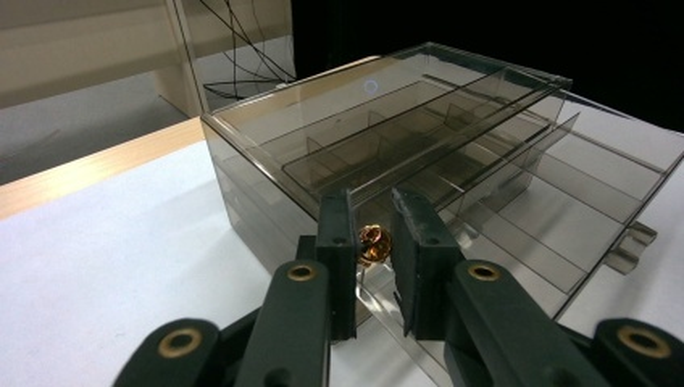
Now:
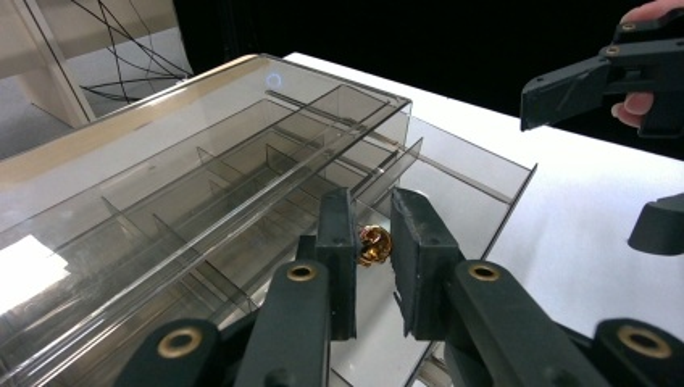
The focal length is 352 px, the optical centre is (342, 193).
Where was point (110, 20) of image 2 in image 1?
[236, 26]
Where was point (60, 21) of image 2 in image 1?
[197, 27]
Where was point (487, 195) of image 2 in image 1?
[641, 166]
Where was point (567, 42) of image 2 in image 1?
out of view
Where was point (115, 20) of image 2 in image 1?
[240, 26]
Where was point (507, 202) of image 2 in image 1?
[661, 172]
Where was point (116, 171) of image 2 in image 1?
[317, 120]
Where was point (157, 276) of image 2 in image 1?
[407, 167]
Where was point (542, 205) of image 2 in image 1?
[680, 201]
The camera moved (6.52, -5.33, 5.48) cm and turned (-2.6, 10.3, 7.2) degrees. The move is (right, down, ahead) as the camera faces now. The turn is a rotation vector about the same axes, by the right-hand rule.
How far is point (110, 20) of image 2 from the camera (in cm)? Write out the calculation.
Same point in image 1: (236, 26)
Lens distortion: small
Corrected for the turn = (236, 26) rotated by (2.6, -10.3, -7.2) degrees = (135, 12)
Disparity in x = 135 - 110 = 25 px
Pixels from centre = 135 - 342 = -207 px
Depth = (focal length · move right - pixels from centre · move ahead) / disparity = (352 · 6.52 - (-207) · 5.48) / 25 = (2295.04 - (-1134.36)) / 25 = 3429.4 / 25 = 137.2 cm
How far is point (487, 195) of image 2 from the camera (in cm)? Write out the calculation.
Same point in image 1: (641, 166)
Lens distortion: small
Corrected for the turn = (641, 166) rotated by (2.6, -10.3, -7.2) degrees = (541, 125)
Disparity in y = 125 - 195 = -70 px
Pixels from centre = 125 - 193 = -68 px
Depth = (focal length · move down - pixels from centre · move ahead) / disparity = (352 · (-5.33) - (-68) · 5.48) / (-70) = (-1876.16 - (-372.64)) / (-70) = -1503.52 / (-70) = 21.5 cm
